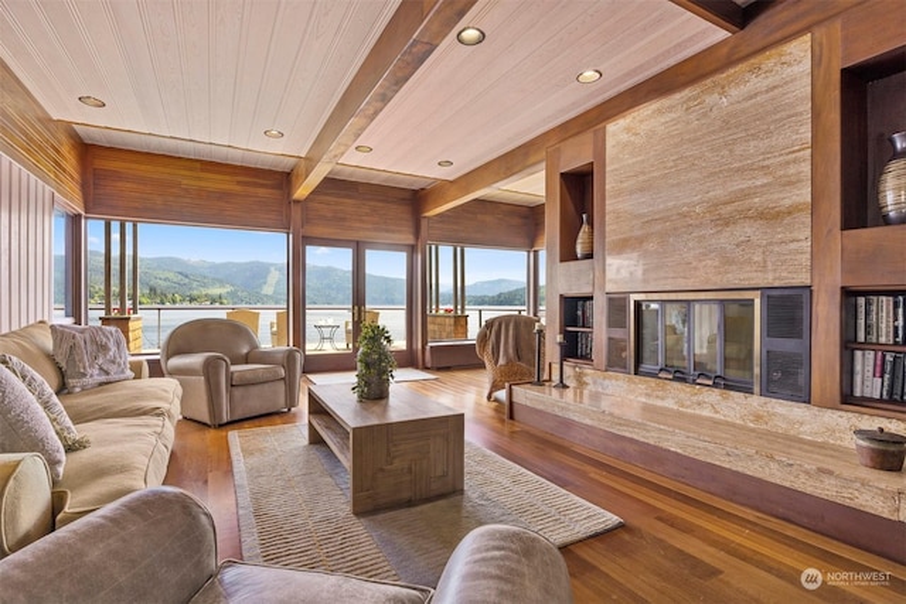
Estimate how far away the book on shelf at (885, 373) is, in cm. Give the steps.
Edge pixels: (889, 352), (884, 399)
Real span ≈ 24.9 cm
Apparent span = √((889 − 884)² + (399 − 352)²) = 47 px
Focal length ≈ 440 px
Distance from the camera = focal length × real span ÷ apparent span = 440 × 24.9 ÷ 47 = 233.1 cm
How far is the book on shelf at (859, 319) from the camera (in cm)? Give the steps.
Edge pixels: (860, 296), (860, 342)
Real span ≈ 25.3 cm
Apparent span = 342 − 296 = 46 px
Distance from the camera = focal length × real span ÷ apparent span = 440 × 25.3 ÷ 46 = 242.0 cm
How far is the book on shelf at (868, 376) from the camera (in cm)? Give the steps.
Edge pixels: (869, 350), (866, 397)
Real span ≈ 25.3 cm
Apparent span = √((869 − 866)² + (397 − 350)²) = 47 px
Distance from the camera = focal length × real span ÷ apparent span = 440 × 25.3 ÷ 47 = 236.9 cm
